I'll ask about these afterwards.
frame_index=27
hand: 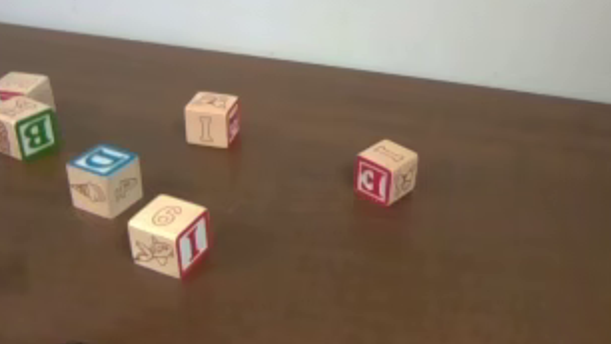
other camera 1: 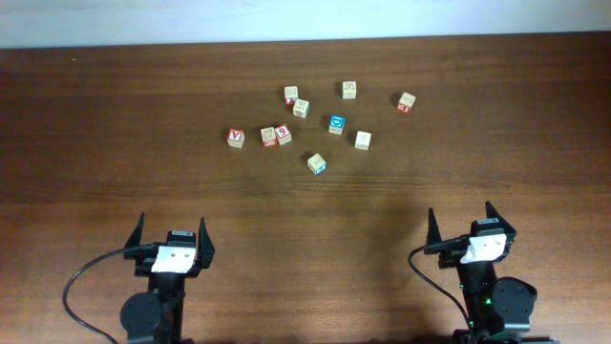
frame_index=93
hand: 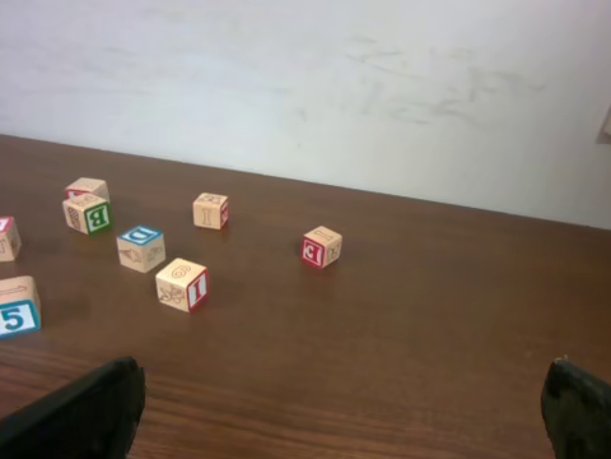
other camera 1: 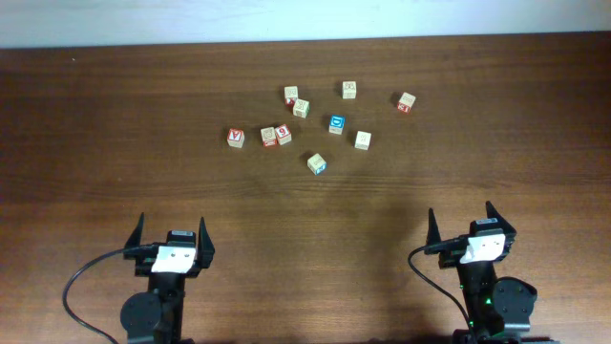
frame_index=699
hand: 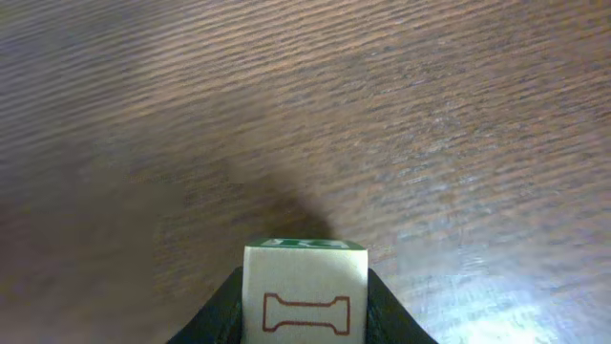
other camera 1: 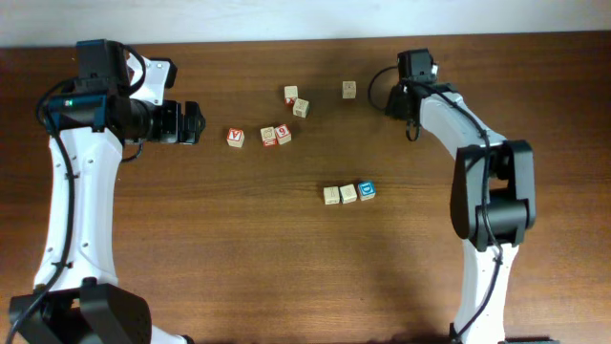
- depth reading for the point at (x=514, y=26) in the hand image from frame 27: 57.9 centimeters
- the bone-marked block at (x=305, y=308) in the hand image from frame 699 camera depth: 7.3 centimeters
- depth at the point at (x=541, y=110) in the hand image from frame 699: 11.5 centimeters
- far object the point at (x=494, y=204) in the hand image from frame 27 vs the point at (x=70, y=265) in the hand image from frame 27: the point at (x=494, y=204) in the hand image from frame 27
